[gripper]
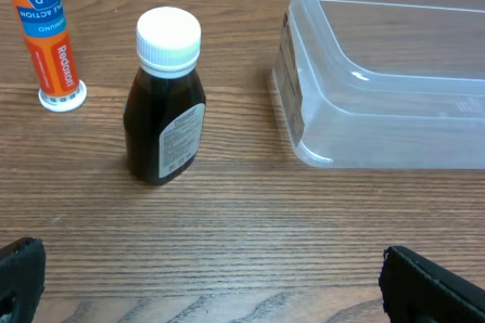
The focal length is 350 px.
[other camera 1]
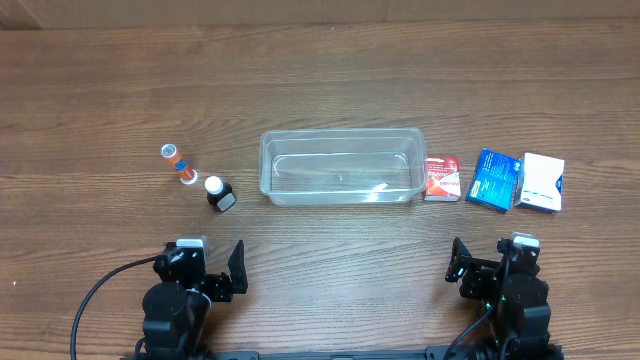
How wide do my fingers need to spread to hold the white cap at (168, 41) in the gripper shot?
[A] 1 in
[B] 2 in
A
